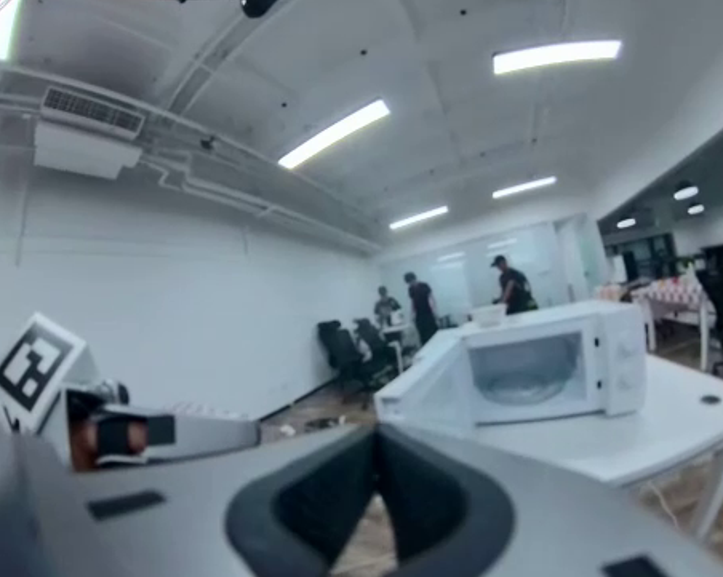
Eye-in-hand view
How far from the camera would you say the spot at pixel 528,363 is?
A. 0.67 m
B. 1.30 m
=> A.
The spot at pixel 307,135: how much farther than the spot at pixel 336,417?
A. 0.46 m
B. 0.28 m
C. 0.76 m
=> C.
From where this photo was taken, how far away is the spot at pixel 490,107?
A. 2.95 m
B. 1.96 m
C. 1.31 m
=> A.
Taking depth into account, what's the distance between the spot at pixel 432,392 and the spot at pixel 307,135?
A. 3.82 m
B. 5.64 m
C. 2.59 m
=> A.
